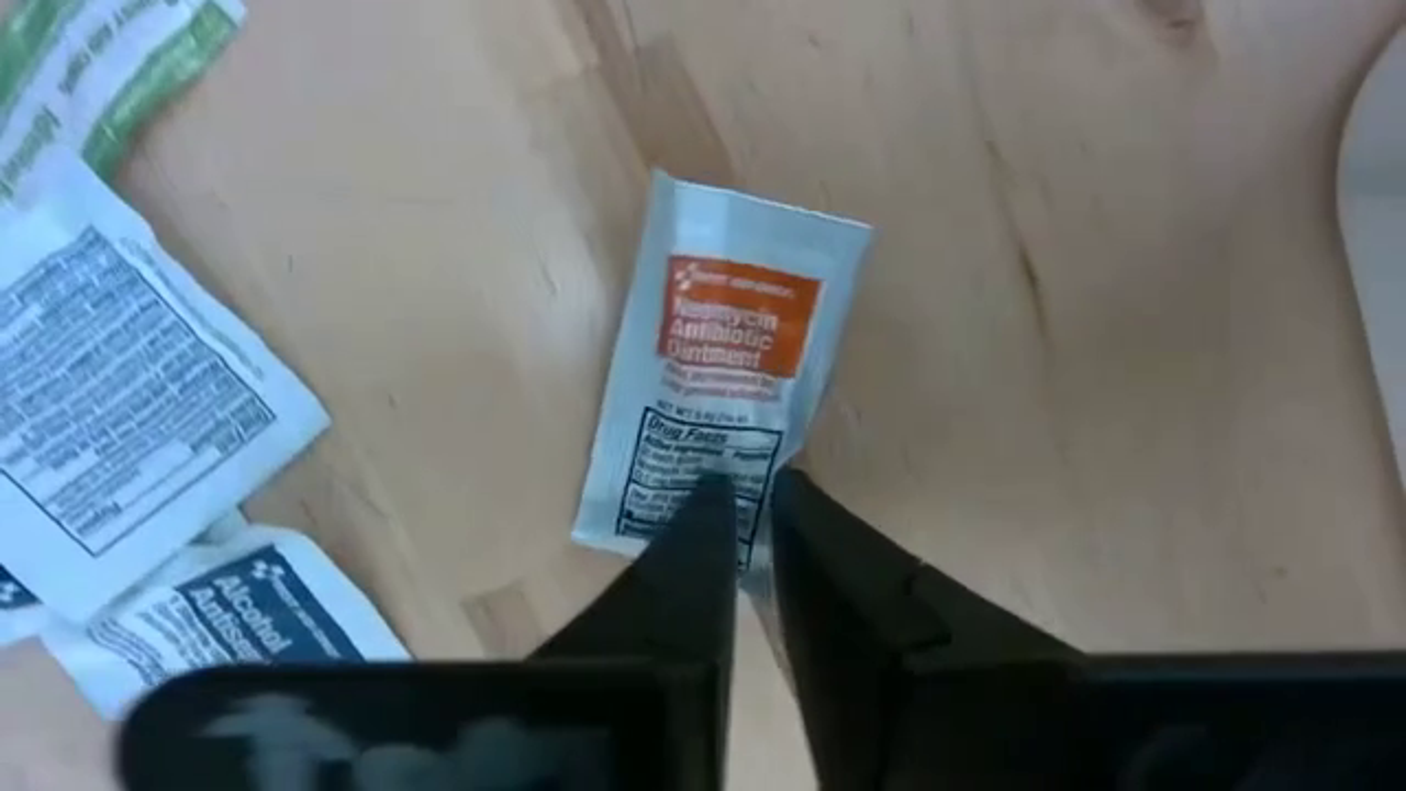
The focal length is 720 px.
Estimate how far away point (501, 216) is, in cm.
8.7
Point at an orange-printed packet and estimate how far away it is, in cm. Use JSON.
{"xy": [743, 262], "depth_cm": 8.4}
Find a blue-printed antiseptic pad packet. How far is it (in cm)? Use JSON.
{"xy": [251, 603], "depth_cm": 10.3}
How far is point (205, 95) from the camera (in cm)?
8.1
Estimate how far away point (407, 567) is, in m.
0.106
